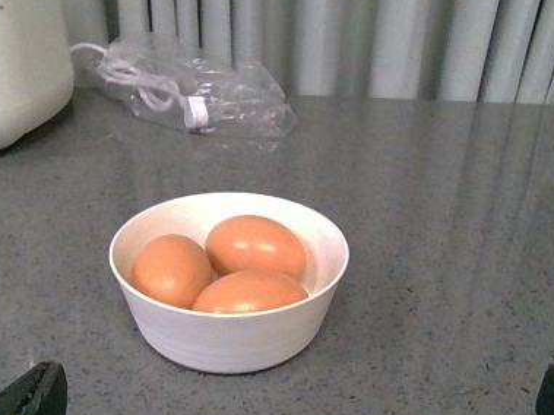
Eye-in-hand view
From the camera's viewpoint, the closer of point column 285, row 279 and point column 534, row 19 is point column 285, row 279.
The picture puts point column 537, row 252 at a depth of 0.395 metres.
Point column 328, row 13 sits 0.683 metres from the camera.
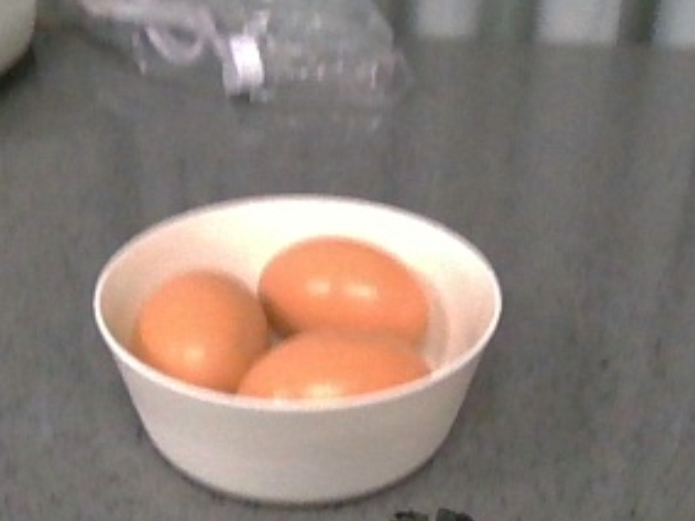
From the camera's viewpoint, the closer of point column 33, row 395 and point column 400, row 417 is point column 400, row 417.
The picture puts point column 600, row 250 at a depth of 0.420 metres.
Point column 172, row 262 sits 0.317 metres from the camera.
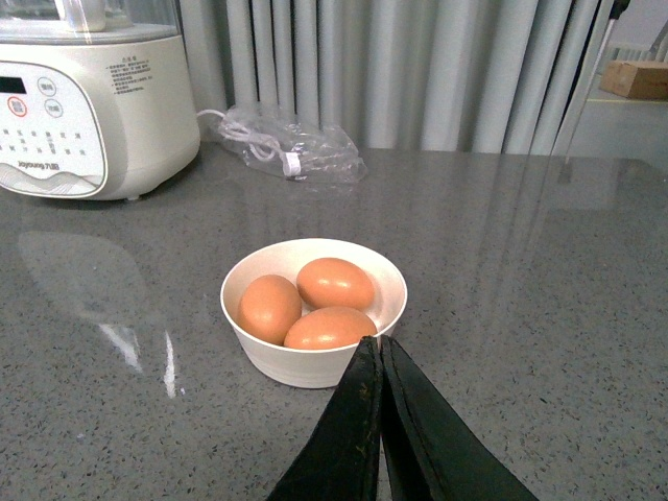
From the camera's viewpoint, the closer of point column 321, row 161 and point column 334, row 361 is point column 334, row 361.
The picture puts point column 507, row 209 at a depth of 0.487 metres.
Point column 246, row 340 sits 0.236 metres from the camera.
